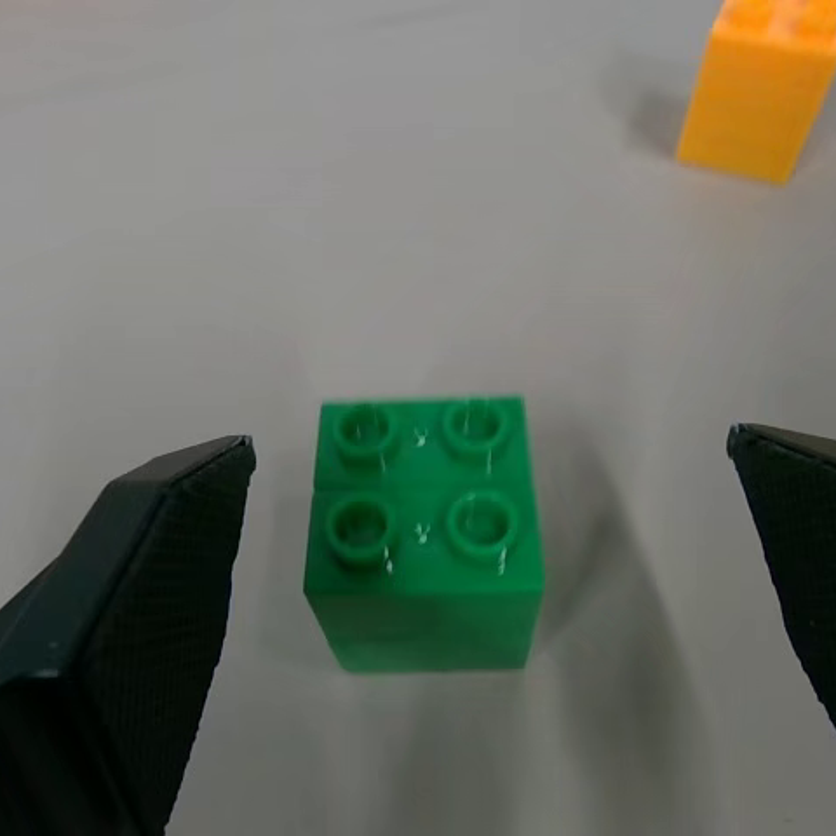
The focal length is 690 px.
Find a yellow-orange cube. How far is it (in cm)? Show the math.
Location: (763, 89)
Endpoints: (702, 62), (826, 98)
Size in the image = √((826 - 702)² + (98 - 62)²) = 129 px
True size ≈ 3.2 cm
Depth = focal length · true size / size in the image = 690 · 3.2 / 129 = 17.1 cm
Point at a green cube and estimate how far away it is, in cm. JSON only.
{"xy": [425, 532], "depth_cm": 9.9}
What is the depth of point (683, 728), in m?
0.112
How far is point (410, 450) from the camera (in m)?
0.107
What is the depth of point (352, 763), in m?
0.110
